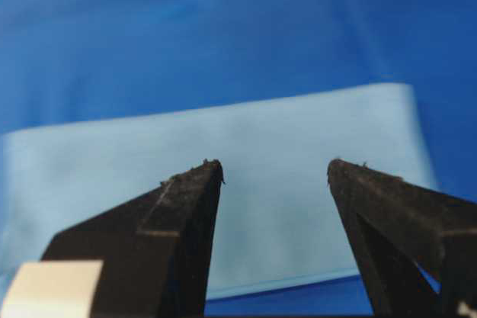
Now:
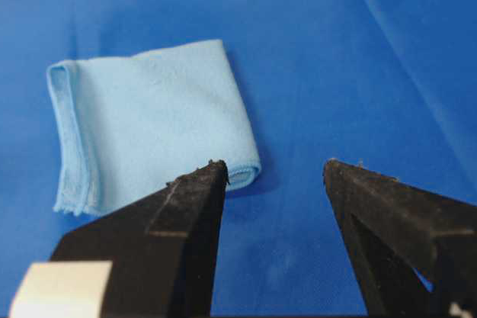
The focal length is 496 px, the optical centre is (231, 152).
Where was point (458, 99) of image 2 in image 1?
[462, 172]
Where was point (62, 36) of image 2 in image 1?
[16, 98]
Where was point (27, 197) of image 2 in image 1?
out of view
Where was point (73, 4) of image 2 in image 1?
[29, 56]
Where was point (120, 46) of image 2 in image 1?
[82, 110]
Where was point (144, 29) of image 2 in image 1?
[108, 87]
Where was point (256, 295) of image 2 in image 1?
out of view
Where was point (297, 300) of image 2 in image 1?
out of view
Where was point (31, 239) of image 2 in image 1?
out of view
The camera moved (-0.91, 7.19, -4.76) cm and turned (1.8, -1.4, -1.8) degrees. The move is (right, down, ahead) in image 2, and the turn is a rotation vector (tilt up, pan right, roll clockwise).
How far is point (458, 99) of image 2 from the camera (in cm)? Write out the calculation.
Match in image 1: (462, 172)
Lens distortion: small
With the camera's turn undone = (462, 172) rotated by (-1.8, 1.4, 1.8) degrees = (476, 196)
Disparity in y = 196 − 99 = 97 px
Pixels from centre = 196 − 152 = 44 px
Depth = (focal length × move down − pixels from centre × move ahead) ÷ disparity = (496 × 7.19 − 44 × (-4.76)) ÷ 97 = (3566.24 − (-209.44)) ÷ 97 = 3775.68 ÷ 97 = 38.9 cm
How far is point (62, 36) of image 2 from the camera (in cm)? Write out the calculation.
Match in image 1: (16, 98)
Lens distortion: small
With the camera's turn undone = (16, 98) rotated by (-1.8, 1.4, 1.8) degrees = (32, 108)
Disparity in y = 108 − 36 = 72 px
Pixels from centre = 108 − 152 = -44 px
Depth = (focal length × move down − pixels from centre × move ahead) ÷ disparity = (496 × 7.19 − (-44) × (-4.76)) ÷ 72 = (3566.24 − 209.44) ÷ 72 = 3356.8 ÷ 72 = 46.6 cm
